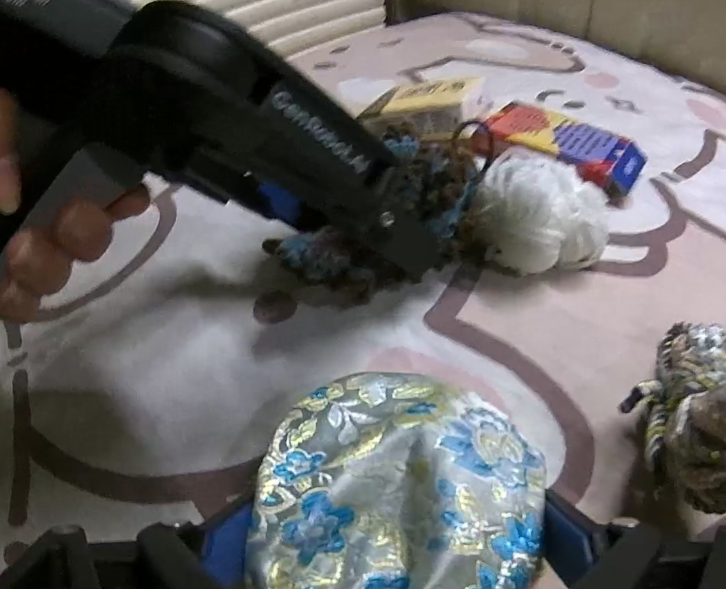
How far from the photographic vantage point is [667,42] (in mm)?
429

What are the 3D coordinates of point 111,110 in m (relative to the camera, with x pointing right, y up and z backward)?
(-0.064, 0.049, -0.112)

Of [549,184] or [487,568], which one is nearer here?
[487,568]

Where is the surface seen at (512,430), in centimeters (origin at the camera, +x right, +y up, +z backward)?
(4.0, -3.6, -12.9)

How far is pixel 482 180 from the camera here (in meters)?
0.23

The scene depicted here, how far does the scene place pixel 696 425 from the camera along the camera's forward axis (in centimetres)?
12.3

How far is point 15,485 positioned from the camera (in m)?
0.18

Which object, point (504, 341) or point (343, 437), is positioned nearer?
point (343, 437)

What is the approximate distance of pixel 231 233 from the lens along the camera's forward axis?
277mm

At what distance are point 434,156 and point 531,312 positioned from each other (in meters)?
0.08

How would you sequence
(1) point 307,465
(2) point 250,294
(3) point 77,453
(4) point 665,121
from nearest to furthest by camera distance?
(1) point 307,465 → (3) point 77,453 → (2) point 250,294 → (4) point 665,121

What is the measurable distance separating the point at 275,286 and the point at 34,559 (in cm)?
18.2

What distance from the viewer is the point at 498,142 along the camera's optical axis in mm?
298

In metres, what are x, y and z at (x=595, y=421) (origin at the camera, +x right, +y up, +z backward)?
(0.090, -0.047, -0.177)

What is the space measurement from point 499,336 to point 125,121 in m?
0.16

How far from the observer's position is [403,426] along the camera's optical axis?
12.4cm

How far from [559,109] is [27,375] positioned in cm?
39.9

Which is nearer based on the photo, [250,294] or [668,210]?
[250,294]

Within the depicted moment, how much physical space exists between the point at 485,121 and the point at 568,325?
161 mm

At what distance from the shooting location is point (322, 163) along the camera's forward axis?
128 mm

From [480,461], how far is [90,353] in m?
0.20

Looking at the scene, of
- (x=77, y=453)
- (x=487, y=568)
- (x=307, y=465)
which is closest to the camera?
(x=487, y=568)

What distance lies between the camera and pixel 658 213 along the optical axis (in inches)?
10.44
